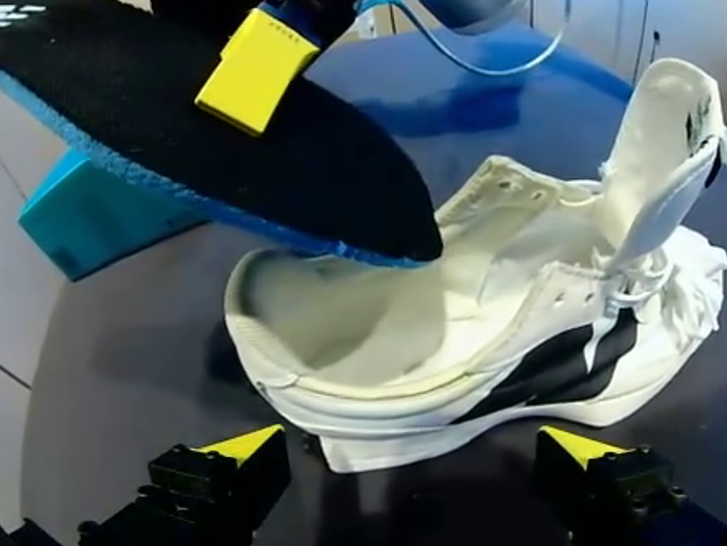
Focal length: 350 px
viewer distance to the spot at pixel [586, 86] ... 16 inches
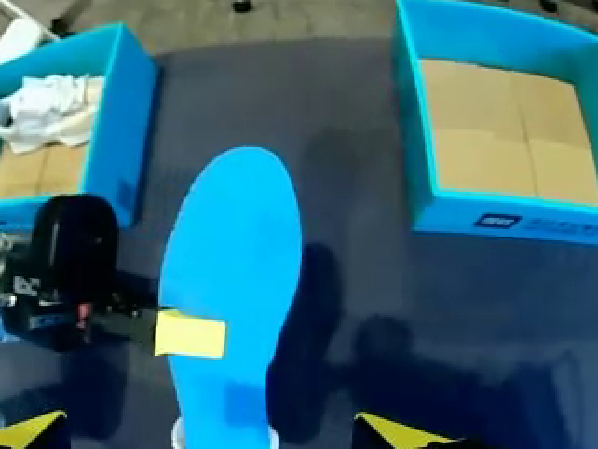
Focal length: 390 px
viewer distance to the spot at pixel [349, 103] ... 23 inches
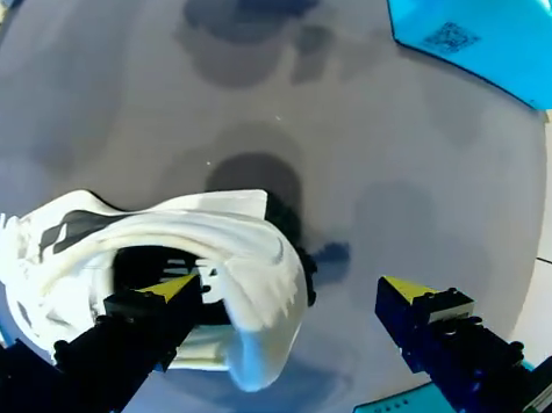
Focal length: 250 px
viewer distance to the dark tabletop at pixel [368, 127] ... 7 inches
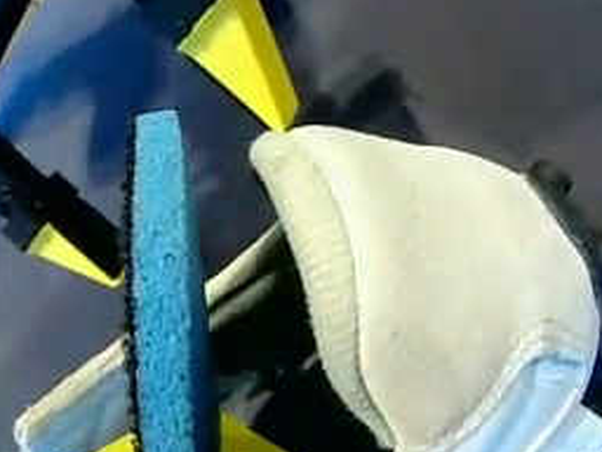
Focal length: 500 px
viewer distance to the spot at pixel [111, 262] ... 7 inches
